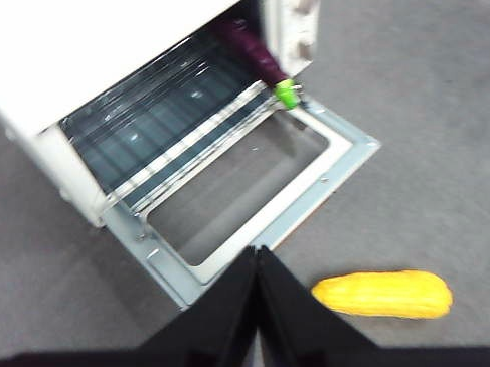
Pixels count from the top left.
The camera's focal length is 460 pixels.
how do i move the hand so it points straight at the eggplant seen at (251, 48), left/right and up/down
Use a full sentence.
The lateral and vertical move bringing the gripper in line with the eggplant seen at (251, 48) is 0.007 meters to the left and 0.018 meters up.
